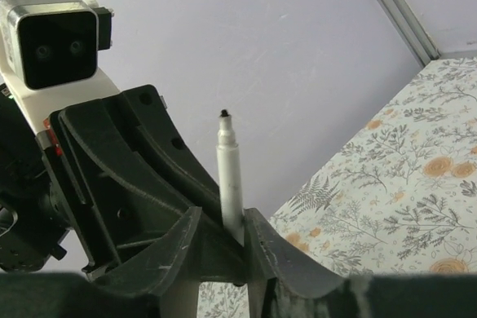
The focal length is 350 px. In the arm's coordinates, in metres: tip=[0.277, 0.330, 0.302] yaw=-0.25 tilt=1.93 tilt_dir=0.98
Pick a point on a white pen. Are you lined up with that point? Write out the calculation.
White pen: at (227, 145)
Going straight down, the gripper lands at: (223, 215)
Error right in the picture ≈ 0.022 m
Error up in the picture ≈ -0.003 m
Picture right, in the arm's axes = (cos(yaw), sin(yaw)) = (cos(-0.25), sin(-0.25)) = (0.969, -0.247)
Picture up, in the arm's axes = (-sin(yaw), cos(yaw)) = (0.247, 0.969)
Move = error right × picture right + error up × picture up = 0.022 × (0.969, -0.247) + (-0.003) × (0.247, 0.969) = (0.021, -0.008) m
Goal = tip + move = (0.277, 0.330) + (0.021, -0.008) = (0.298, 0.322) m
Length of the move = √(0.021² + (-0.008)²) = 0.022 m
Lined up (within 0.02 m)? 0.022 ≥ 0.02, so no
